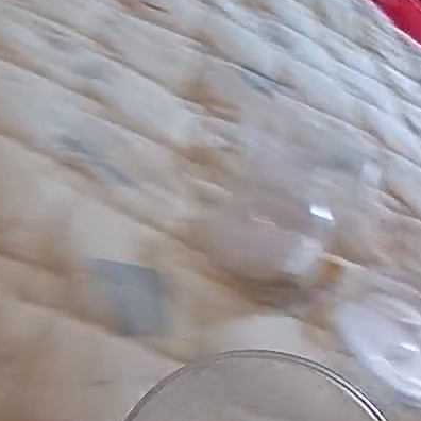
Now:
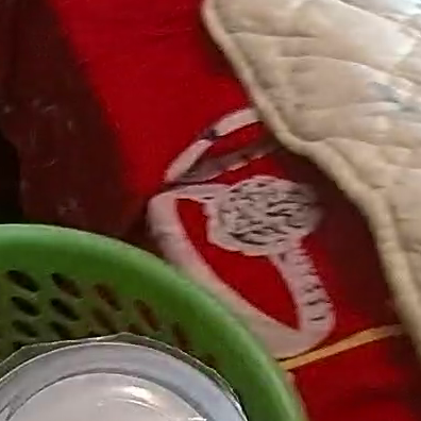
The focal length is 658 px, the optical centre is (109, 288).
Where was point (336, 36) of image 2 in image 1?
out of view
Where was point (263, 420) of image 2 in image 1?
out of view
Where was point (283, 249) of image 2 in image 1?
out of view
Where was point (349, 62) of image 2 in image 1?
out of view
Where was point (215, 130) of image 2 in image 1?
out of view
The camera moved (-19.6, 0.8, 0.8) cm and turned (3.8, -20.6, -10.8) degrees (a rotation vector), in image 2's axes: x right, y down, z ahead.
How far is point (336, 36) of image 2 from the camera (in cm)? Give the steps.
Same point in image 1: out of view, so can't triangulate
Depth by eye: about 38.9 cm
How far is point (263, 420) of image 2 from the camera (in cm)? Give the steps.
Same point in image 1: out of view, so can't triangulate
Depth by eye: about 29.4 cm
